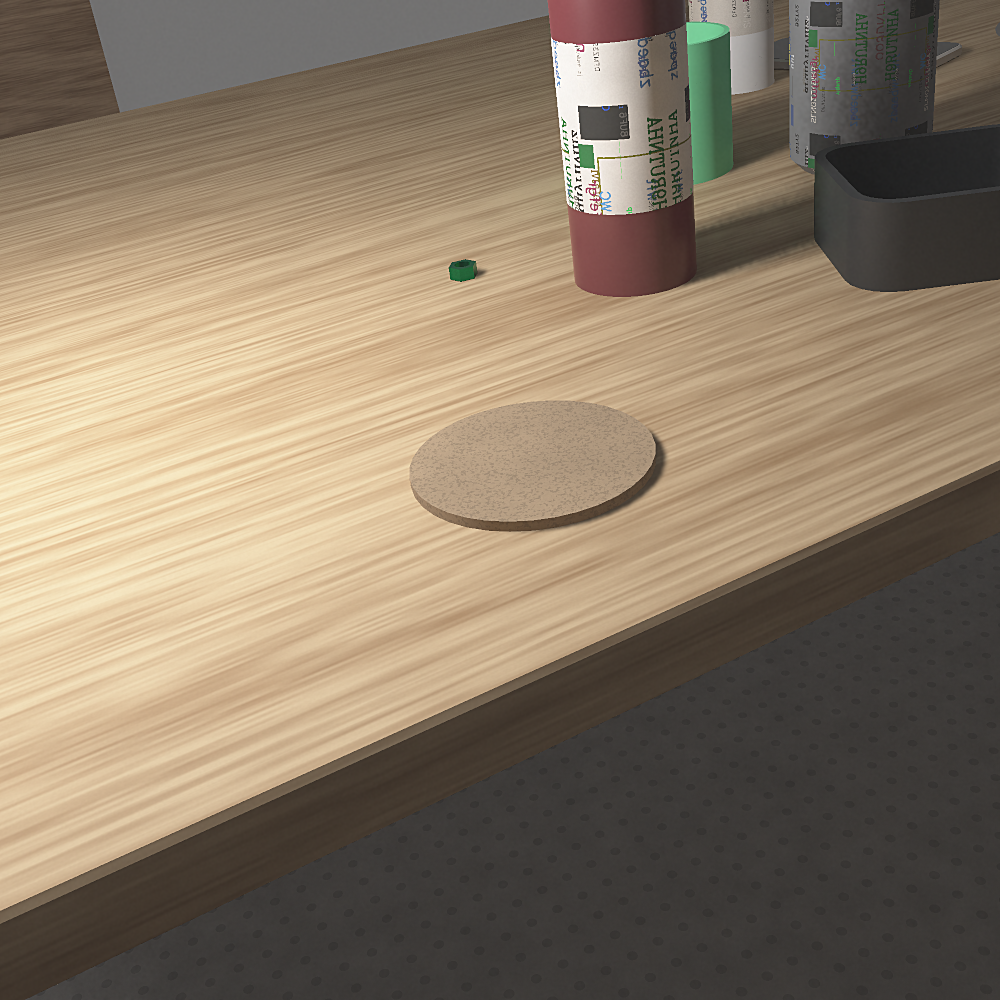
### Camera-to-surface at [585, 247] range? Give it in inches. Use a full sentence.
Looking through the camera, the surface at [585, 247] is about 22.9 inches away.

### What's the depth of the surface at [980, 143] in this frame? Give it in inches. Use a full sentence.
Along the camera's viewing axis, the surface at [980, 143] is 24.0 inches out.

### I'd like to know which is nearer the camera: the coaster at pixel [532, 465] or the nut at pixel [463, 270]. Use a full sentence.
In the depth comparison of the coaster at pixel [532, 465] and the nut at pixel [463, 270], the closer one is the coaster.

### Along the viewing direction, how far away is the surface at [352, 977]? Give it in inches. Use a full sentence.
The surface at [352, 977] sits 56.1 inches from the camera.

### Looking at this photo, what's the depth of the surface at [67, 795]? Give it in inches. Use a full sentence.
The surface at [67, 795] has a depth from the camera of 12.9 inches.

### What's farther from the viewpoint: the surface at [844, 87] or the surface at [161, 755]? Use a full sentence.
Comparing how far the surface at [844, 87] and the surface at [161, 755] are from the camera, the farther is the surface at [844, 87].

